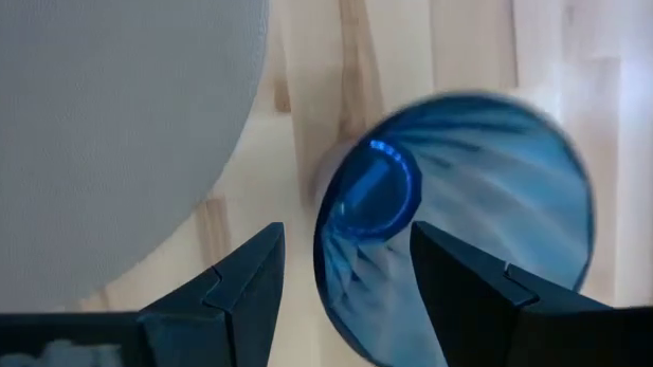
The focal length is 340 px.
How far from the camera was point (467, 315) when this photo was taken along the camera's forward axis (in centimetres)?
7.8

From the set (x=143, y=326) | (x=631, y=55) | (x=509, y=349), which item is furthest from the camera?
(x=631, y=55)

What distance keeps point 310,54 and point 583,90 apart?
0.590 feet

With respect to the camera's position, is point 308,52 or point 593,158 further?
point 593,158

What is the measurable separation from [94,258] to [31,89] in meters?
0.095

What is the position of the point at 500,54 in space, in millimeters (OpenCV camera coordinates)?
(107, -80, 212)

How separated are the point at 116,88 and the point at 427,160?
0.165 m

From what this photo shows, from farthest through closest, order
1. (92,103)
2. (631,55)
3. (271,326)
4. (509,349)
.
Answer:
(631,55), (92,103), (271,326), (509,349)

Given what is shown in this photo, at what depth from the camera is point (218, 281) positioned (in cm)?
6.7

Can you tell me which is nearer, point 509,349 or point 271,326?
point 509,349

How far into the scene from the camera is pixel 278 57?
19.3 cm

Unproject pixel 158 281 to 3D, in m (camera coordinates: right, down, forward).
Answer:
(-0.098, 0.057, 0.199)

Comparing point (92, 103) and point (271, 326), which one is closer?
point (271, 326)

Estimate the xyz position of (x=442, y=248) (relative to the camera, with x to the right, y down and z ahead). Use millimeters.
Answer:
(30, 17, 89)

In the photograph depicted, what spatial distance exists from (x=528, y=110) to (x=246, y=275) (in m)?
0.219

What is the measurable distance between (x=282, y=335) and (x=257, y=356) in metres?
0.151

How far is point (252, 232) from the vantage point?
0.204 metres

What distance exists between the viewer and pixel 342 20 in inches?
7.69

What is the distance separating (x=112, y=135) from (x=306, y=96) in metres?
0.108

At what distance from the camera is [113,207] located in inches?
7.44

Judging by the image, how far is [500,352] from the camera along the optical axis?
0.221 feet

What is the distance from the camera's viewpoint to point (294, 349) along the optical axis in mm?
218

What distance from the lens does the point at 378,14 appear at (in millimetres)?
198
